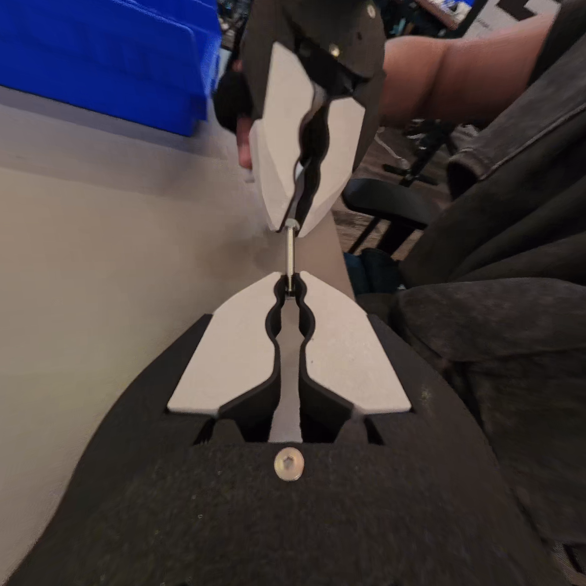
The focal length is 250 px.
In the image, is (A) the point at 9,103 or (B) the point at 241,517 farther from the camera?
(A) the point at 9,103

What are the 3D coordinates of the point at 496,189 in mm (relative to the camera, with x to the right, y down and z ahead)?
(215, -110, 260)

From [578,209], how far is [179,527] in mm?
333

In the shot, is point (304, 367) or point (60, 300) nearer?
point (304, 367)

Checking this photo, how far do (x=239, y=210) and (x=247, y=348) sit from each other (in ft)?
0.721

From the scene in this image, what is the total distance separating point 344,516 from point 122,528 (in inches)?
1.47

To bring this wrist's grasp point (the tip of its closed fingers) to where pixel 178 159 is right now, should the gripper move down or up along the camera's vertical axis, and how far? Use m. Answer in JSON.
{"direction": "up", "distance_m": 0.141}

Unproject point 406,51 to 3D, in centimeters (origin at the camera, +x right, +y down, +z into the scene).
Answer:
(14.0, -29.8, 30.3)

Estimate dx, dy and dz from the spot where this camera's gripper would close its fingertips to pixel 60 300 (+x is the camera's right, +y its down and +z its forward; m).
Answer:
(-0.158, 0.015, 0.025)

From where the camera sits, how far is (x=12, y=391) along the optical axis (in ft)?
0.451

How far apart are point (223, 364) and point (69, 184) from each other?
255 mm

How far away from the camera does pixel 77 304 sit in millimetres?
170

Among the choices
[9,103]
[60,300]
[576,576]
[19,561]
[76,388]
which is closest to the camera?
[19,561]

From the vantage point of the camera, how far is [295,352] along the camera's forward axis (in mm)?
204

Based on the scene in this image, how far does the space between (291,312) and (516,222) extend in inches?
9.94

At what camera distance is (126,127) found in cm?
27.8

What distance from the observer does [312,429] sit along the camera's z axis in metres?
0.177

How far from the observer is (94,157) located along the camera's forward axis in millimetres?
241

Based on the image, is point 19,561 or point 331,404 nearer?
point 331,404

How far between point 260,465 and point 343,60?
0.641 ft

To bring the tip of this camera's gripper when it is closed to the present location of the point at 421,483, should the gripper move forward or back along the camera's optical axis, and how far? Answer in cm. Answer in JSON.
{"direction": "back", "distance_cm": 9.7}

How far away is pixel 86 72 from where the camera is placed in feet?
0.789

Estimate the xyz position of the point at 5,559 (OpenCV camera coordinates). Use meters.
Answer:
(-0.127, 0.118, 0.109)

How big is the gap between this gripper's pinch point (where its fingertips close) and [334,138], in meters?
0.087

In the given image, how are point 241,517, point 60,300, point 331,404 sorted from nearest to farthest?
1. point 241,517
2. point 331,404
3. point 60,300

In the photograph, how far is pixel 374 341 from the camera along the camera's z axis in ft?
0.271

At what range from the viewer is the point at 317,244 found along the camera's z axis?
0.280m
